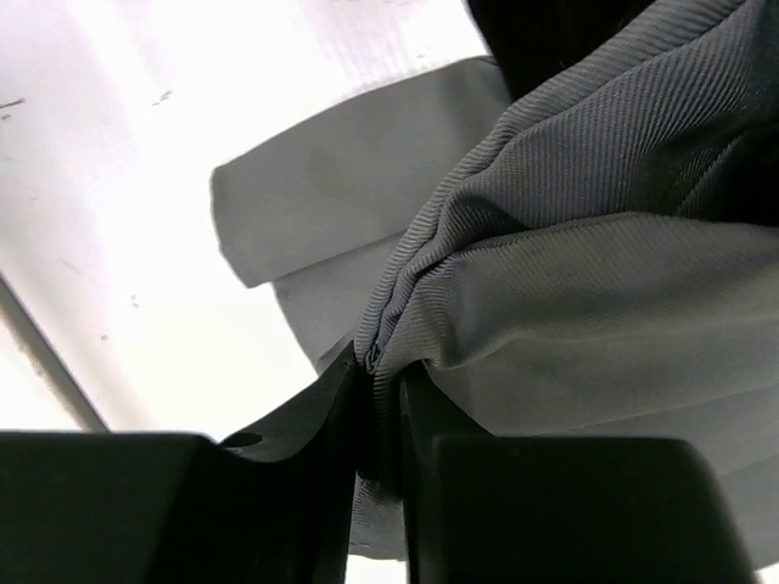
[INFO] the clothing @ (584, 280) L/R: Right.
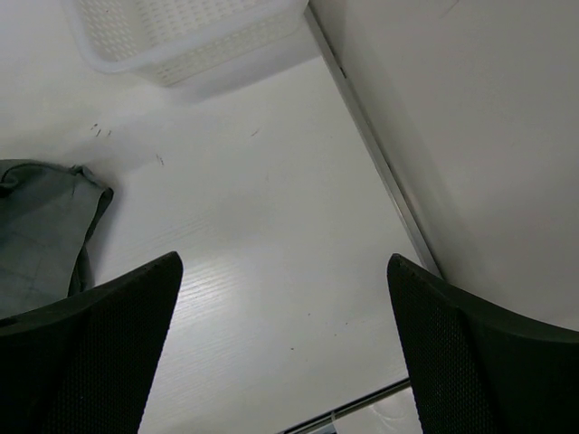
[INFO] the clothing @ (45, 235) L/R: Left.
